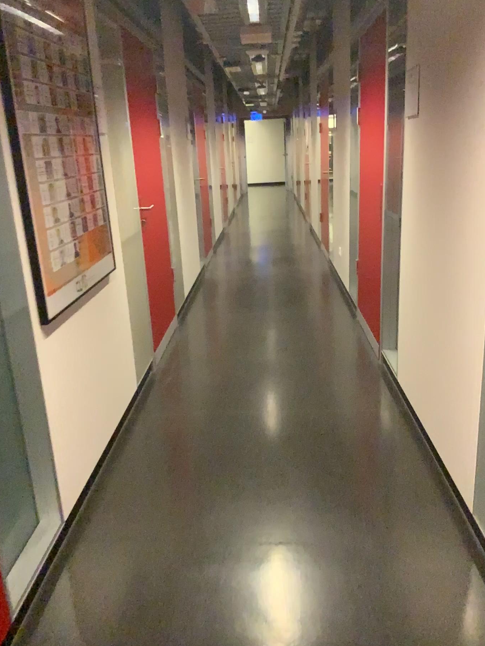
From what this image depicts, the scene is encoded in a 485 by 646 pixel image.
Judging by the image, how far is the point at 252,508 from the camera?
2307 millimetres

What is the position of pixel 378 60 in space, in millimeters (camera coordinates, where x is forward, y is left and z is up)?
(3278, -789, 1517)

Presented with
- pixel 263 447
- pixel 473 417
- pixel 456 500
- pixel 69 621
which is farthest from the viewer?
pixel 263 447

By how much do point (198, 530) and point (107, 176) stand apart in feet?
5.93

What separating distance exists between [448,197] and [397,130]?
1.37 meters

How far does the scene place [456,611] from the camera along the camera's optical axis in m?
1.77

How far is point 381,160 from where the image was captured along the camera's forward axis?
3.53 metres

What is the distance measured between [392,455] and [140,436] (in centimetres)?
124

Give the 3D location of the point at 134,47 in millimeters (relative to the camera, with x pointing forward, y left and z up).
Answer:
(3430, 654, 1668)

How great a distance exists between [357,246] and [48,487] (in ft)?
8.72

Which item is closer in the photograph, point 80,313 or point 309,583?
point 309,583

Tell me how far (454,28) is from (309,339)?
8.21 ft

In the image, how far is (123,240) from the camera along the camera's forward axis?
3.23m

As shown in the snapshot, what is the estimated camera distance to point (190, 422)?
303cm

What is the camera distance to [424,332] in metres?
2.61

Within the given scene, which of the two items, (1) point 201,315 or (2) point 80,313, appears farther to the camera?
(1) point 201,315

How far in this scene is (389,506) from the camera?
227 centimetres

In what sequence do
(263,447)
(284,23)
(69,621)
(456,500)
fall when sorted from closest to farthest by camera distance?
(69,621) < (456,500) < (263,447) < (284,23)

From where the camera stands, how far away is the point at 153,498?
94.7 inches

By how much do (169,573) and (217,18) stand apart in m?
3.98

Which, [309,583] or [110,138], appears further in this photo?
[110,138]

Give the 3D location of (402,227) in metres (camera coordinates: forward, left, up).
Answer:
(2.95, -0.83, 0.50)

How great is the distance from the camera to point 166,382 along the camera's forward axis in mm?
3573
